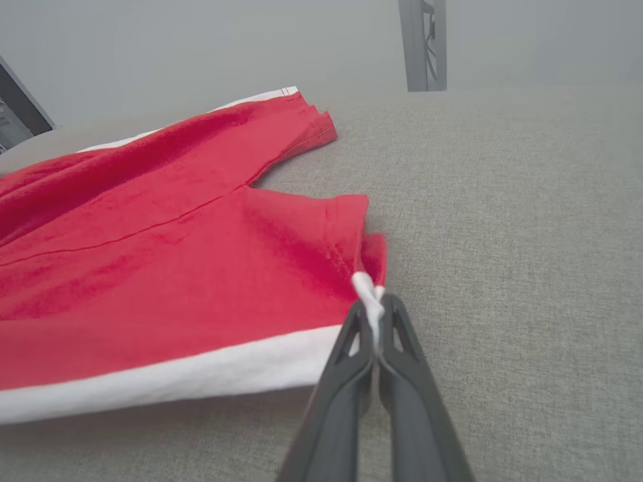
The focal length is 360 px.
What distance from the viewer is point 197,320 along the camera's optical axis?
0.189 meters

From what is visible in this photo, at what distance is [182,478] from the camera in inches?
5.54

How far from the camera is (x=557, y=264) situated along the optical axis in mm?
165

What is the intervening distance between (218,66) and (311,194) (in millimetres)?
597

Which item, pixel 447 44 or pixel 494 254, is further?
pixel 447 44

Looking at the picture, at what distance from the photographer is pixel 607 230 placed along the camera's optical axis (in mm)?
172

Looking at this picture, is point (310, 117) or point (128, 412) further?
point (310, 117)

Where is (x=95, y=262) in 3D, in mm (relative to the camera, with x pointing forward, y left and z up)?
(248, 144, -14)

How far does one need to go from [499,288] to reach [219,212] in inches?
7.43

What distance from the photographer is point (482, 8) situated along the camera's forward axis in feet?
1.706

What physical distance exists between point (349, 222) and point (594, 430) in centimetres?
13.9

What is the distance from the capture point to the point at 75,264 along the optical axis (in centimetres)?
25.3

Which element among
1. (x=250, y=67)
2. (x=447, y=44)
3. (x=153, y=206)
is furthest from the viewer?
(x=250, y=67)

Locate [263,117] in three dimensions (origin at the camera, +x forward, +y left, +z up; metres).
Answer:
(0.355, 0.052, 0.115)

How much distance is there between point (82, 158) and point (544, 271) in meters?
0.354

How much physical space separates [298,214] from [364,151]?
0.354ft

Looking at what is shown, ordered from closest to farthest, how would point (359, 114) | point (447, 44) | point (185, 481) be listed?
point (185, 481), point (359, 114), point (447, 44)

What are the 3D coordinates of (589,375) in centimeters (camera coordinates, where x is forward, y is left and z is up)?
(12.5, -10.8, -5.4)

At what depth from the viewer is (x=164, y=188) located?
0.304 meters

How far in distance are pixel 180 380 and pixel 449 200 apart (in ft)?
0.568

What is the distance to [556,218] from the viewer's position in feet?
0.608

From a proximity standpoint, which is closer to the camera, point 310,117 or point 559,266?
point 559,266

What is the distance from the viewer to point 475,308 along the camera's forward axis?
6.24 inches
